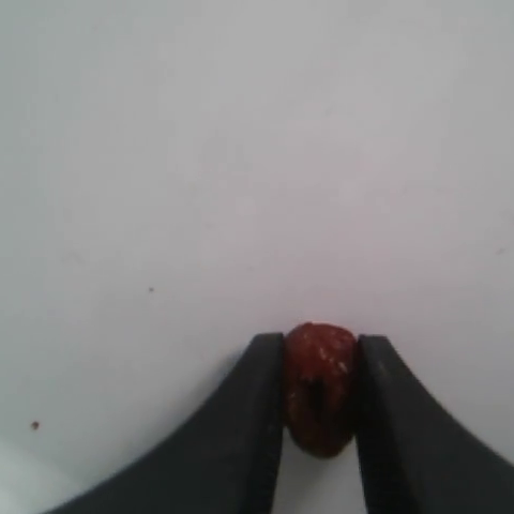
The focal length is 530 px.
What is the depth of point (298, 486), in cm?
13.8
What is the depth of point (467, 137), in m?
0.125
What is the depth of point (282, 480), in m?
0.137
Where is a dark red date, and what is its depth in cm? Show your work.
Location: (319, 358)
Edge pixels: (318, 456), (321, 324)
Size in pixels = √((321 - 318)² + (456 - 324)²) = 132 px
Physical size ≈ 2.6 cm
Distance = focal length · physical size / size in pixels = 530 · 2.6 / 132 = 10.4 cm
